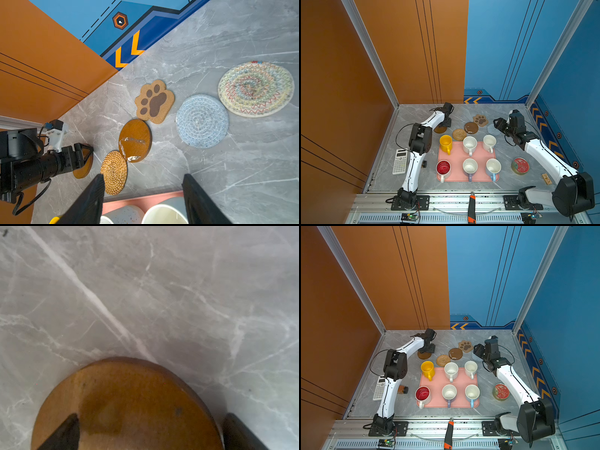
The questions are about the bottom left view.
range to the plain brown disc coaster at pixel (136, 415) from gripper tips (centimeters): 1.1
